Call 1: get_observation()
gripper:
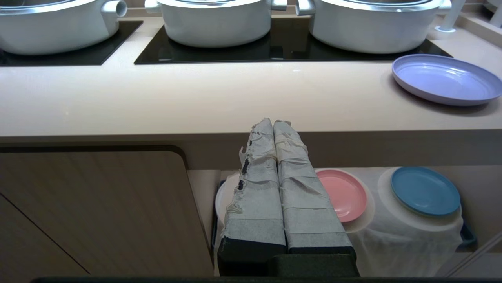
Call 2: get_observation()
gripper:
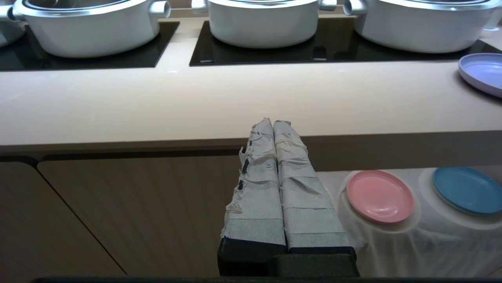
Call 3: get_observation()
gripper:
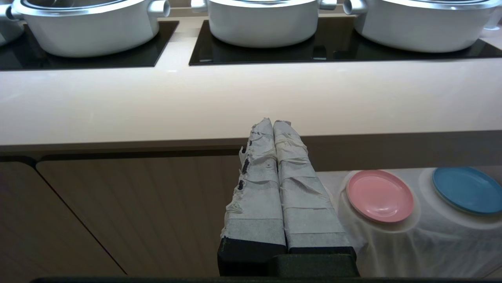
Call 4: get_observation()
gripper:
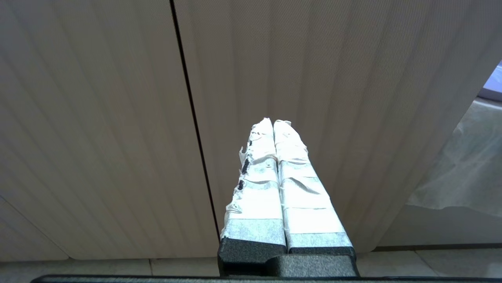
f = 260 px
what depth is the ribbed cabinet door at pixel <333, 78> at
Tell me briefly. 33.4 centimetres, roughly.
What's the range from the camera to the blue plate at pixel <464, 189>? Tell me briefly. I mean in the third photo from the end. Its depth is about 82.6 centimetres.
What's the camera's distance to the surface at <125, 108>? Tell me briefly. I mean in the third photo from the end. Roughly 49.5 centimetres.
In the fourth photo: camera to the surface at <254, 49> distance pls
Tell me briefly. 30.6 centimetres.
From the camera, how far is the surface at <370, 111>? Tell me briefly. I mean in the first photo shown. Close to 47.3 centimetres.
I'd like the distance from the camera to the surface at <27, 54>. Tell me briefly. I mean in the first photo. I'd say 67.1 centimetres.
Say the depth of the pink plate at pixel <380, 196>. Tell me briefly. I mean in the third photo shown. The pink plate at pixel <380, 196> sits about 81.9 centimetres away.
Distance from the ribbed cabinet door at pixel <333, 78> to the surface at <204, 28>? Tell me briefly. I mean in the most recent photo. roughly 17.3 centimetres
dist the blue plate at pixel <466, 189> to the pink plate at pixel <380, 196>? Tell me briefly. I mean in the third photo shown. About 28.6 centimetres, straight-line.
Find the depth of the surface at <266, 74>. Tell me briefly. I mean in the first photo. It's roughly 58.5 centimetres from the lens.
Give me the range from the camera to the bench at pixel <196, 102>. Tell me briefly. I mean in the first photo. 50.2 centimetres.
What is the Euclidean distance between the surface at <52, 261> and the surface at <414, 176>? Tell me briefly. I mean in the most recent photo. Just about 94.3 centimetres.
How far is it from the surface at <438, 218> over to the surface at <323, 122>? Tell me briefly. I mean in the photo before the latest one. The distance is about 60.9 centimetres.
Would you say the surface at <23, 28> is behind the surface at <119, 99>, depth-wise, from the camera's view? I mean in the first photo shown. yes
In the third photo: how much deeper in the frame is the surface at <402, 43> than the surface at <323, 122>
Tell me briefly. It's 19.3 centimetres deeper.
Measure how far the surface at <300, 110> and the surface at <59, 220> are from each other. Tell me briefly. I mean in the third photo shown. 57.6 centimetres
